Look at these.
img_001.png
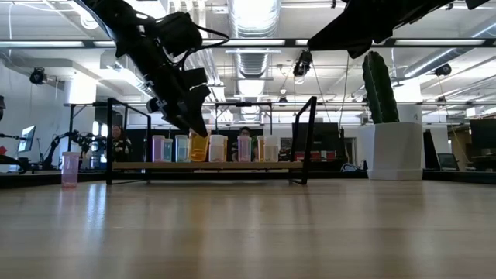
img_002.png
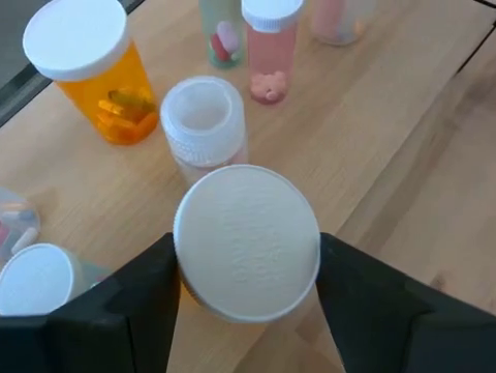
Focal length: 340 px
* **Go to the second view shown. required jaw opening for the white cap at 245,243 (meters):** 0.042
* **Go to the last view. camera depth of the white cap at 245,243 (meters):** 0.097
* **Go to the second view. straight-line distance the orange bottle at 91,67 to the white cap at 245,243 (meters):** 0.095
